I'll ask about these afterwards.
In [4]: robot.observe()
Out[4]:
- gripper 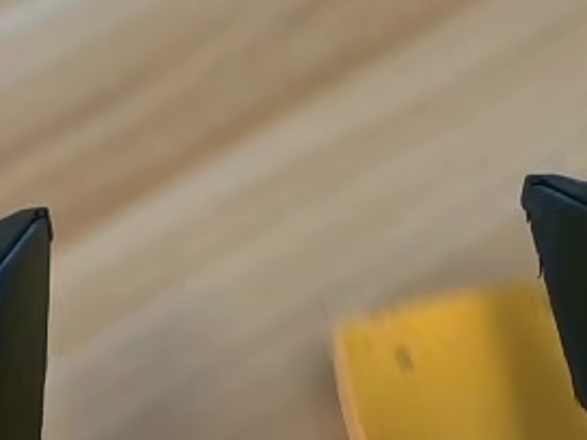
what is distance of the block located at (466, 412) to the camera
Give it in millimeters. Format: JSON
{"answer_mm": 148}
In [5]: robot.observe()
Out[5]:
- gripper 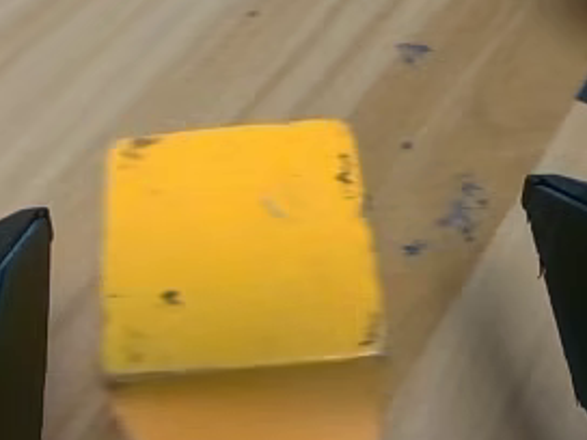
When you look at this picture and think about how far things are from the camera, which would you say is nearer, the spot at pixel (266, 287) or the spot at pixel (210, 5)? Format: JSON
{"answer": "spot at pixel (266, 287)"}
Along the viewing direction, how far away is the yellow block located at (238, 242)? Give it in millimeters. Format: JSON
{"answer_mm": 122}
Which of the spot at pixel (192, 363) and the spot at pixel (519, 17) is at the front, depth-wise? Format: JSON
{"answer": "spot at pixel (192, 363)"}
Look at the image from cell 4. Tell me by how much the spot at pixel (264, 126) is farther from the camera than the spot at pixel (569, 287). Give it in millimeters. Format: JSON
{"answer_mm": 110}
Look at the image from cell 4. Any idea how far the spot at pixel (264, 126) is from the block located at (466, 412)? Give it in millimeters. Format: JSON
{"answer_mm": 104}
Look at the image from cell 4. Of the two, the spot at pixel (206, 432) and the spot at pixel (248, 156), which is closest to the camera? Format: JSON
{"answer": "spot at pixel (206, 432)"}
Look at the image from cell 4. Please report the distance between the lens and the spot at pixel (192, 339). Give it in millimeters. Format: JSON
{"answer_mm": 194}
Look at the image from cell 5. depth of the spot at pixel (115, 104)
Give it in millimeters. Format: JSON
{"answer_mm": 182}
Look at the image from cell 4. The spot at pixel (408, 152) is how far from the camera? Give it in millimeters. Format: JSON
{"answer_mm": 219}
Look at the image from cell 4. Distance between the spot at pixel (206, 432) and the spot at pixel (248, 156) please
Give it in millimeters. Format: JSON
{"answer_mm": 73}
